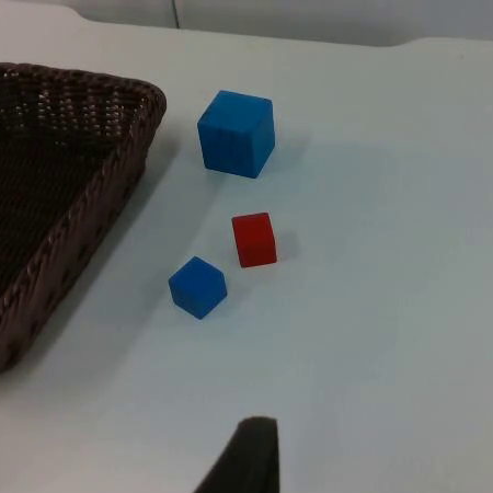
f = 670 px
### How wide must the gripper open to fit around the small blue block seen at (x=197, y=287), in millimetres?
41 millimetres

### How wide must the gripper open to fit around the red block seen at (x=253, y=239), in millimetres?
29 millimetres

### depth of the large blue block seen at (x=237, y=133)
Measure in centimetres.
55.9 centimetres

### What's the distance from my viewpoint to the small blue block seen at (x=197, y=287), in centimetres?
47.7 centimetres

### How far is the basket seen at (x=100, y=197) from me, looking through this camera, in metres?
0.505 metres

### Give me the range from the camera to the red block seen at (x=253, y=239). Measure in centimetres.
50.5 centimetres

